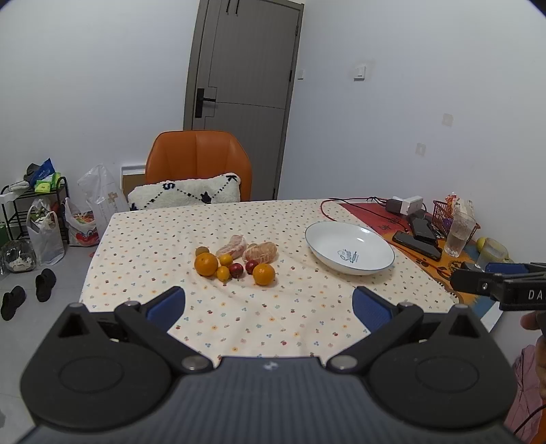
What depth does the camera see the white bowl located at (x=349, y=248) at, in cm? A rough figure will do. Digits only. 58
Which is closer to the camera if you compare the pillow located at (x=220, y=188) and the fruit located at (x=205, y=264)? fruit
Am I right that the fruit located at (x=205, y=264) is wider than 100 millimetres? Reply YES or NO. NO
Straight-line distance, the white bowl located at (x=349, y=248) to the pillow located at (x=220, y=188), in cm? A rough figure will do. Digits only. 65
